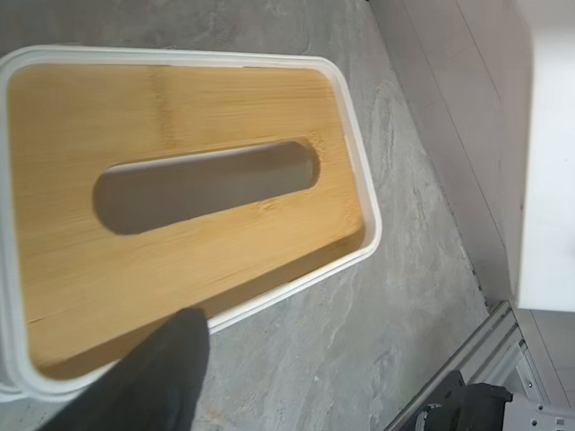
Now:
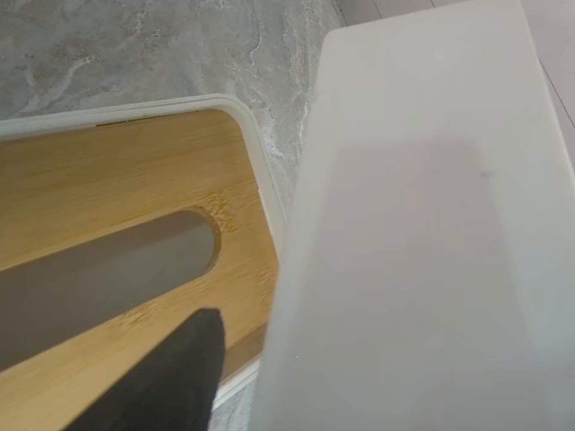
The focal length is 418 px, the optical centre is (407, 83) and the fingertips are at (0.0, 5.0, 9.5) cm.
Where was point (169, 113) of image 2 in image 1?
[286, 67]
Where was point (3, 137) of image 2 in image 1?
[191, 64]
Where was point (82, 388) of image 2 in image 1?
[238, 243]
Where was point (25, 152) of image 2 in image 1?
[203, 76]
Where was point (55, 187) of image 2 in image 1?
[220, 104]
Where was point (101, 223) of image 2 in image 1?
[246, 135]
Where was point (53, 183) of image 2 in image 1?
[219, 101]
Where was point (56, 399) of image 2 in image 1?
[223, 246]
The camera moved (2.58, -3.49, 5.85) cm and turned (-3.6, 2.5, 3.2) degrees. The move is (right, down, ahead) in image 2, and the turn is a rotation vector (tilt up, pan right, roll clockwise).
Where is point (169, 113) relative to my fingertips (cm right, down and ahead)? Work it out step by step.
In image 1: (286, 67)
Lens distortion: small
Without the rotation = (286, 67) rotated by (3.6, -2.5, -3.2) degrees = (264, 48)
Disparity in x = 264 - 169 = 95 px
Pixels from centre = 264 - 407 = -143 px
Depth = (focal length * move right - pixels from centre * move ahead) / disparity = (418 * 2.58 - (-143) * 5.85) / 95 = (1078.44 - (-836.55)) / 95 = 1914.99 / 95 = 20.2 cm
Right of the camera = (x - centre x) * depth / focal length = (169 - 407) * 20.2 / 418 = -11.5 cm
Down from the camera = (y - centre y) * depth / focal length = (113 - 83) * 20.2 / 418 = 1.4 cm
Offset = (right, down, depth) - fingertips = (-11.5, 1.4, 20.2) - (0.0, 5.0, 9.5) = (-11.5, -3.6, 10.7) cm
Would closing now pinch that exact spot? no
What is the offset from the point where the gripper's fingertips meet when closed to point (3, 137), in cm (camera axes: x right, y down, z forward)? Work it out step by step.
In image 1: (191, 64)
Lens distortion: small
Without the rotation = (191, 64) rotated by (3.6, -2.5, -3.2) degrees = (165, 50)
Disparity in x = 165 - 3 = 162 px
Pixels from centre = 165 - 407 = -242 px
Depth = (focal length * move right - pixels from centre * move ahead) / disparity = (418 * 2.58 - (-242) * 5.85) / 162 = (1078.44 - (-1415.7)) / 162 = 2494.14 / 162 = 15.4 cm
Right of the camera: about -14.9 cm
Down from the camera: about 1.8 cm
Offset = (right, down, depth) - fingertips = (-14.9, 1.8, 15.4) - (0.0, 5.0, 9.5) = (-14.9, -3.2, 5.9) cm
Would closing now pinch that exact spot? no
